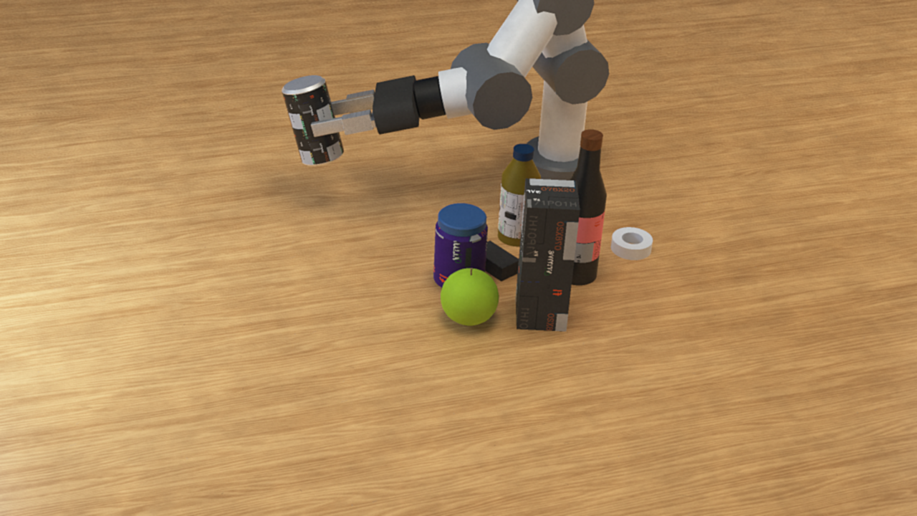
Q: For this image, determine the depth of the jar near 459,241. I need it in cm.
A: 184cm
Q: depth from camera for the bottle near 515,193
I need it in cm.
A: 195cm
Q: Depth reading at the can near 306,111 (cm)?
A: 195cm
Q: How far into the scene is point 567,36, counting from the camera (cm)?
A: 202cm
Q: which is nearer, point 34,505 or point 478,217
A: point 34,505
Q: What's the distance to the box near 500,262 from the camera position (cm)?
A: 192cm
Q: How far back from the lens is point 562,135 (cm)?
A: 212cm
